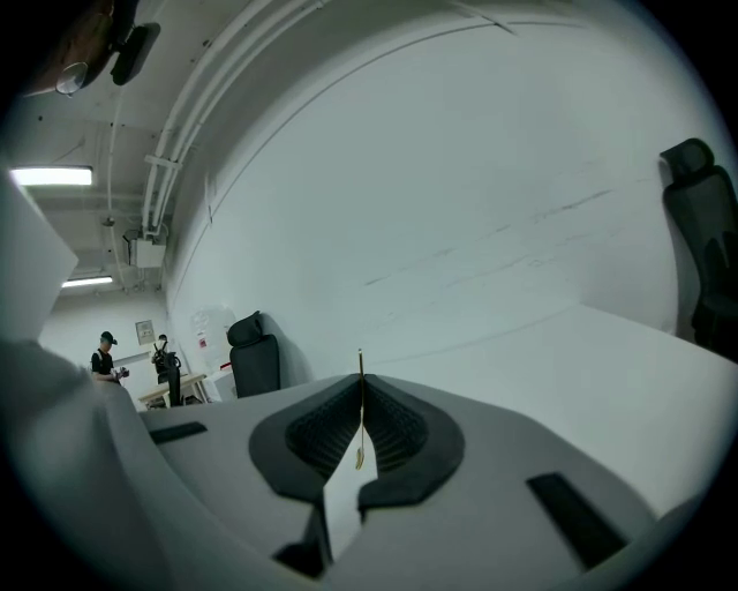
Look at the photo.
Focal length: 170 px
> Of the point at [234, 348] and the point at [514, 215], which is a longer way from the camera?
the point at [234, 348]
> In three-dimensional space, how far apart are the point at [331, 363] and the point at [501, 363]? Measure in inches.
roughly 26.7 in
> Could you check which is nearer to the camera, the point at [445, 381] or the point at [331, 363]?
the point at [445, 381]
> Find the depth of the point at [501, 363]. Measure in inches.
roughly 18.5 in
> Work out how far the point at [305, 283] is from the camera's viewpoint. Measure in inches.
roughly 30.5 in
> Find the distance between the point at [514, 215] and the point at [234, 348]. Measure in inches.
roughly 61.5 in
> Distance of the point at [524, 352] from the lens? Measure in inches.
roughly 17.2 in
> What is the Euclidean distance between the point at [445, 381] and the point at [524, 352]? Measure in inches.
roughly 11.2 in
